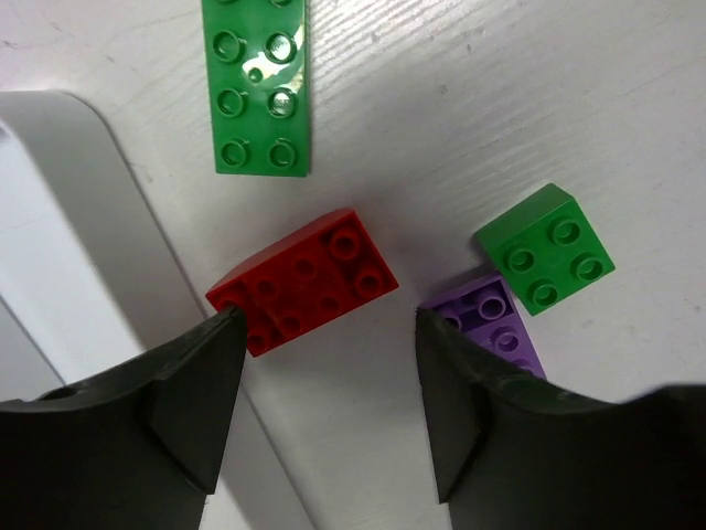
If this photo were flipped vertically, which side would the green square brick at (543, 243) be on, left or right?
Right
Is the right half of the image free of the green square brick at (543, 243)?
No
